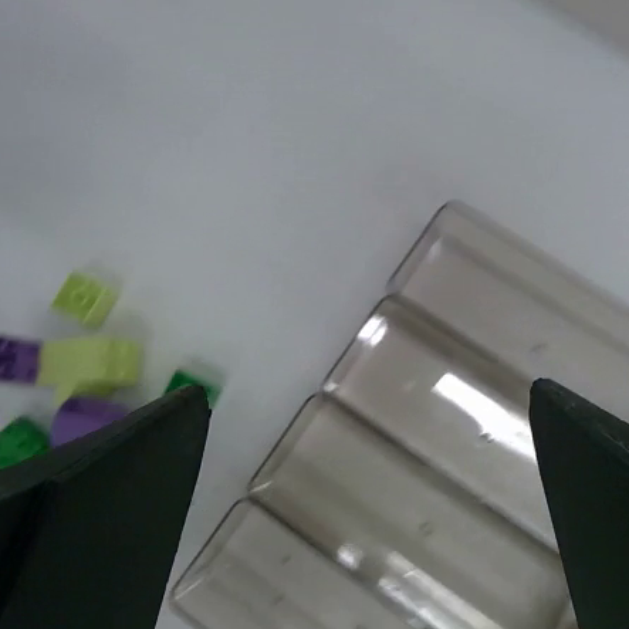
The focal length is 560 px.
the lime-green studded brick at pixel (x=83, y=297) grip opening = 3.7 centimetres
